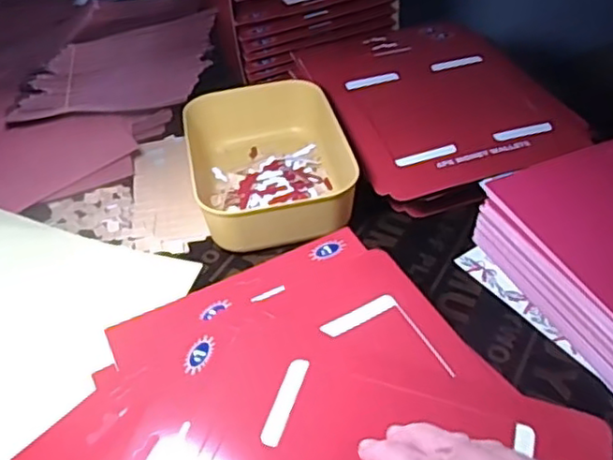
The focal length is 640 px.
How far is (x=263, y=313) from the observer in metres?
0.44

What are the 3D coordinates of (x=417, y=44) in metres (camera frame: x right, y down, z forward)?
(0.129, -0.215, 0.738)

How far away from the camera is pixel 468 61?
706 mm

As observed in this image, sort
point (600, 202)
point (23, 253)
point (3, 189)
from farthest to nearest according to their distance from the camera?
1. point (3, 189)
2. point (23, 253)
3. point (600, 202)

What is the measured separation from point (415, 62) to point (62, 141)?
0.39 meters

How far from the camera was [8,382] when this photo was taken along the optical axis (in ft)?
1.52

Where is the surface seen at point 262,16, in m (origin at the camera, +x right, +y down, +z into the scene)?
(-0.050, -0.243, 0.723)

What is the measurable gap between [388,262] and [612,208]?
171 millimetres

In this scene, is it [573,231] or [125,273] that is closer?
[573,231]

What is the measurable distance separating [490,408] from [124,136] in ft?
1.46

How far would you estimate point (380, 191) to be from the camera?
55.7cm

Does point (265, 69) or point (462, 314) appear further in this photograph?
point (265, 69)

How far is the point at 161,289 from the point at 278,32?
0.35 m

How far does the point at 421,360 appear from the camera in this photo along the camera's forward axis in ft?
1.36

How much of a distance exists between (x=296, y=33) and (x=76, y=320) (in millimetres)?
419

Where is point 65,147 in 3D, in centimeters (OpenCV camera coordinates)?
(-24.6, -8.4, 65.1)

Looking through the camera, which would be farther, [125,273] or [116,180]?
[116,180]

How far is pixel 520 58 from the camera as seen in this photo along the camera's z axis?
1.38 meters

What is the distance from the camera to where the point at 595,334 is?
0.39 m

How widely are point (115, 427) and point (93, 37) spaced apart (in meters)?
0.44

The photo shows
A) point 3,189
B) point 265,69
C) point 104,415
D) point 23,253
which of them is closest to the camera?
point 104,415

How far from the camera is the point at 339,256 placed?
484 mm

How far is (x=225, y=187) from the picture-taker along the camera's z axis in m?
0.62
